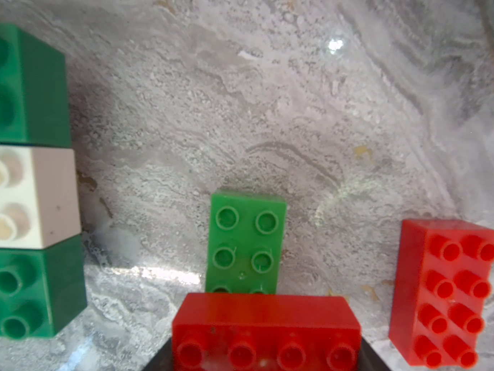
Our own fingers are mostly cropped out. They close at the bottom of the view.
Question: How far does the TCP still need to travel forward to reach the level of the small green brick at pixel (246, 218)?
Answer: It's 0.026 m.

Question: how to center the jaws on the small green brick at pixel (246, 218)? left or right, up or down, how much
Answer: About 0.007 m left and 0.041 m up.

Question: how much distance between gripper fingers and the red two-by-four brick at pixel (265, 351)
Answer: About 0.019 m.

